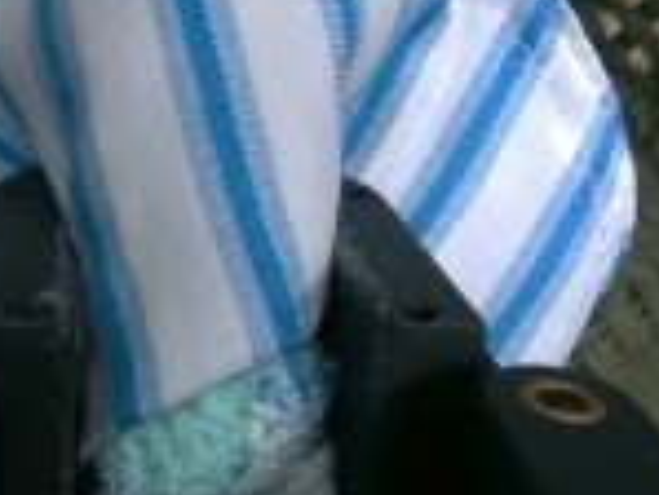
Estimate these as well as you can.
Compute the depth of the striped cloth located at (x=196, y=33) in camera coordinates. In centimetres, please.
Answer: The depth is 8.2 cm.
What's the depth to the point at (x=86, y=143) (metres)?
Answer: Close to 0.084 m.
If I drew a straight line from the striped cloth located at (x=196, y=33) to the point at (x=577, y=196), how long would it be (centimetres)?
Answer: My estimate is 5.0 cm.
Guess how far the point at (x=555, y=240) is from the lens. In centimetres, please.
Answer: About 11.2 cm from the camera.
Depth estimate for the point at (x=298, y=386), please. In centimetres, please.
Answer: The point at (x=298, y=386) sits about 8.8 cm away.
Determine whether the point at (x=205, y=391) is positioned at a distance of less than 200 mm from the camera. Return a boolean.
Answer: True
